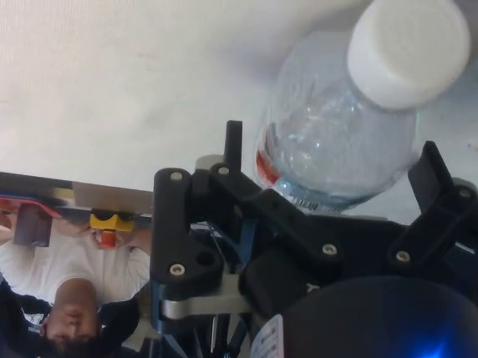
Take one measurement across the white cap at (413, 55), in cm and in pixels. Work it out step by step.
Physical size: about 3.5 cm
Opposite edges: (347, 55), (470, 55)
Apparent size = 470 - 347 = 123 px
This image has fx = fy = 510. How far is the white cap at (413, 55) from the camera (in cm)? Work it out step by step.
Distance = focal length * physical size / apparent size = 510 * 3.5 / 123 = 14.5 cm
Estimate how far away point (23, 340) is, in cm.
209.2
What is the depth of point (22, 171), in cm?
57.3
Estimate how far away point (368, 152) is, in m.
0.184
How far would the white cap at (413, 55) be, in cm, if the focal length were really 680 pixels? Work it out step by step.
Distance = focal length * physical size / apparent size = 680 * 3.5 / 123 = 19.3 cm
